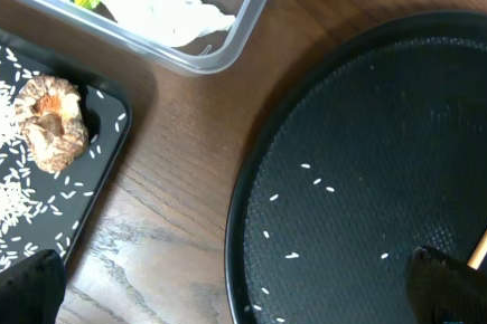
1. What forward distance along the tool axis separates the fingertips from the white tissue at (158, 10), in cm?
18.8
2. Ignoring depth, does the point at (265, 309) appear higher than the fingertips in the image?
no
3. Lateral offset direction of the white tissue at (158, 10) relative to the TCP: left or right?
left
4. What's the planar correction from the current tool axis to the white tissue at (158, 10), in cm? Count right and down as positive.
[-5.3, -4.2]
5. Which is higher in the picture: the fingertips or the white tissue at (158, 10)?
the white tissue at (158, 10)
